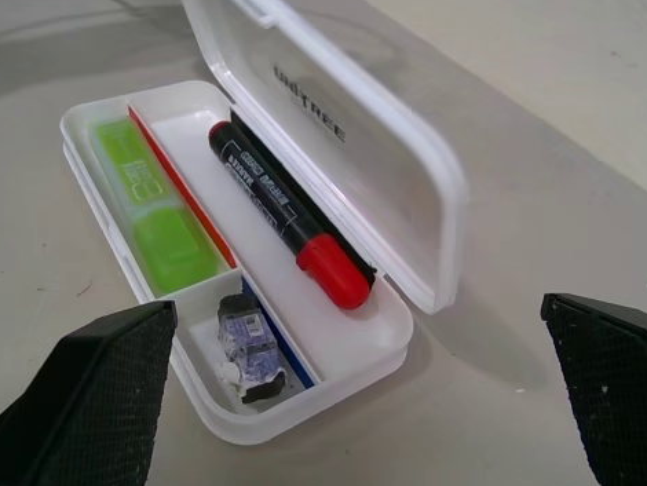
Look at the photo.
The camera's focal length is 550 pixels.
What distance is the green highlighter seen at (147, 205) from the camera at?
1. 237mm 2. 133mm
1
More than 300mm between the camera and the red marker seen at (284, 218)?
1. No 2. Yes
1
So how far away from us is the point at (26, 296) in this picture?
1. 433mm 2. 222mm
2
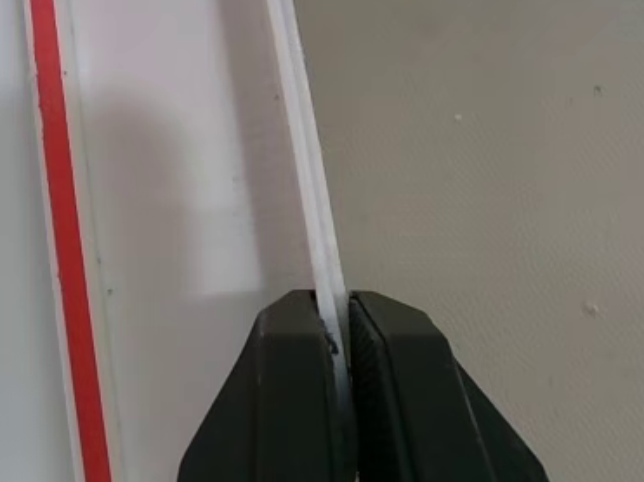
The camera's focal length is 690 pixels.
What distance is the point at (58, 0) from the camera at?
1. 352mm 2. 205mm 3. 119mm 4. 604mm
3
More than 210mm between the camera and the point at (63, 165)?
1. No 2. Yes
1
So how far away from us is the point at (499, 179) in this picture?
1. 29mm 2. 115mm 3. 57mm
2
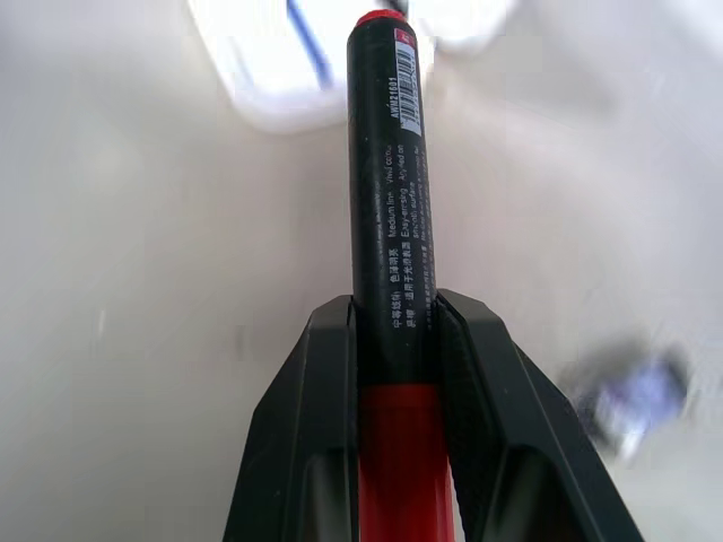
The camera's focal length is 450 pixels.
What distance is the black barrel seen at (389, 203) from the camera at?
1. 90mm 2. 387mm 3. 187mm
1
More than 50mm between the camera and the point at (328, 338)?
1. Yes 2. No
1
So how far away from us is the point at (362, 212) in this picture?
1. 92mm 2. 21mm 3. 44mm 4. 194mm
1
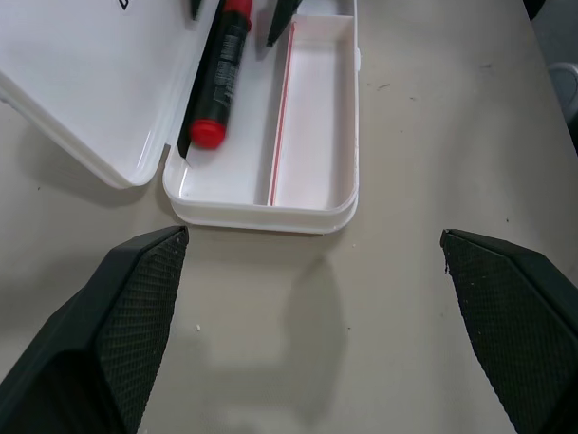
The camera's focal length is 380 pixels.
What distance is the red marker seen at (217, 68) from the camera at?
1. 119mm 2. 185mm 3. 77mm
2
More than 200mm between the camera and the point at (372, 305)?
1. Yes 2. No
2
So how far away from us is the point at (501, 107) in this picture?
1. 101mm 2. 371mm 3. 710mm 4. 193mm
4
